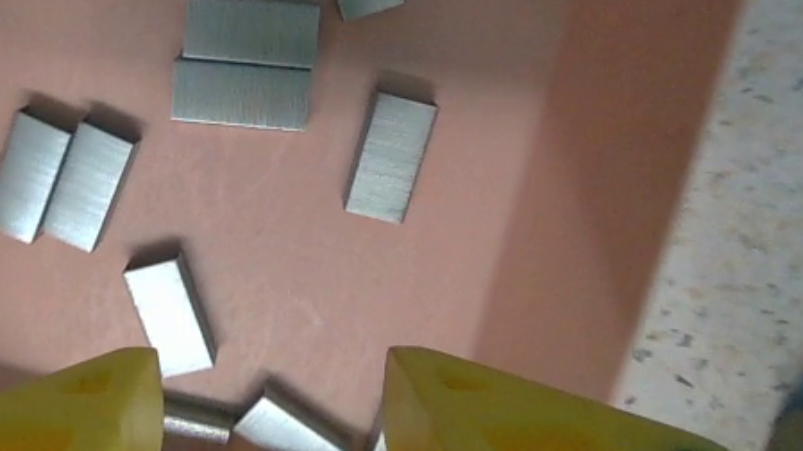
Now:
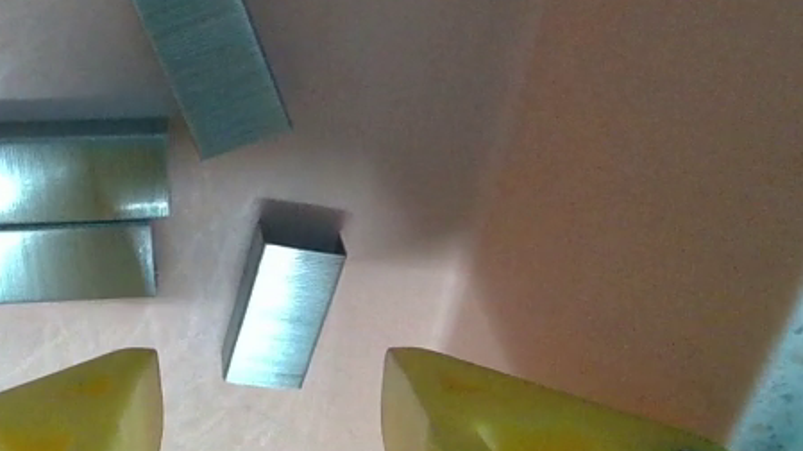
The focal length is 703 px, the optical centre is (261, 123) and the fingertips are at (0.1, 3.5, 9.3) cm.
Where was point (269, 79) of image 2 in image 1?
out of view
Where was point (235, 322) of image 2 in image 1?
[354, 161]
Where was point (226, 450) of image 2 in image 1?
[341, 274]
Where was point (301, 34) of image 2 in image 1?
out of view
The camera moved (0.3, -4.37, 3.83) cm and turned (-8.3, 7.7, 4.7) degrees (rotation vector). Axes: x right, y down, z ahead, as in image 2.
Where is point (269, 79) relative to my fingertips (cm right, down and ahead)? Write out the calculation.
Same point in image 1: out of view, so can't triangulate
Estimated depth: about 8.8 cm
Right of the camera = (x - centre x) * depth / focal length = (269 - 261) * 8.8 / 703 = 0.1 cm
Down from the camera = (y - centre y) * depth / focal length = (79 - 123) * 8.8 / 703 = -0.6 cm
Offset = (right, down, depth) - fingertips = (0.1, -0.6, 8.8) - (0.1, 3.5, 9.3) = (0.0, -4.1, -0.5) cm
Between the fingers? no
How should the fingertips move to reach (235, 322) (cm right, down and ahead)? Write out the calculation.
Same point in image 1: (354, 161)
Lens distortion: small
Corrected for the turn = (354, 161) rotated by (8.3, -7.7, -4.7) degrees = (258, 55)
Disparity in y = 55 - 322 = -267 px
Pixels from centre = 55 - 123 = -68 px
Depth = (focal length * move down - pixels from centre * move ahead) / disparity = (703 * (-4.37) - (-68) * 3.83) / (-267) = (-3072.11 - (-260.44)) / (-267) = -2811.67 / (-267) = 10.5 cm
Right of the camera = (x - centre x) * depth / focal length = (235 - 261) * 10.5 / 703 = -0.4 cm
Down from the camera = (y - centre y) * depth / focal length = (322 - 123) * 10.5 / 703 = 3.0 cm
Offset = (right, down, depth) - fingertips = (-0.4, 3.0, 10.5) - (0.1, 3.5, 9.3) = (-0.5, -0.5, 1.2) cm
Between the fingers? maybe
